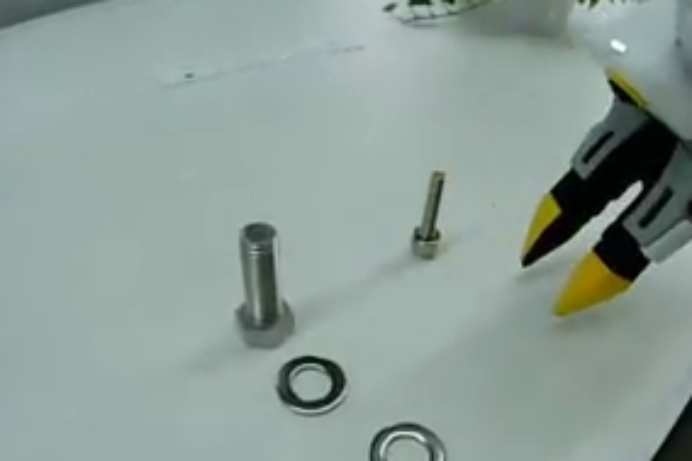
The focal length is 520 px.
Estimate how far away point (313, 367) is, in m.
0.268
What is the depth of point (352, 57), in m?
0.647
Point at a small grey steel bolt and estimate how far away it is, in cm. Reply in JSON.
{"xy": [264, 320], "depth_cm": 26.8}
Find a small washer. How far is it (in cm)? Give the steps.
Position in the image: (300, 364)
Endpoints: (276, 385), (347, 385)
Size in the image = 347 - 276 = 71 px
True size ≈ 3.7 cm
Depth = focal length * true size / size in the image = 520 * 3.7 / 71 = 27.1 cm
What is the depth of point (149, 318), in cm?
27.6
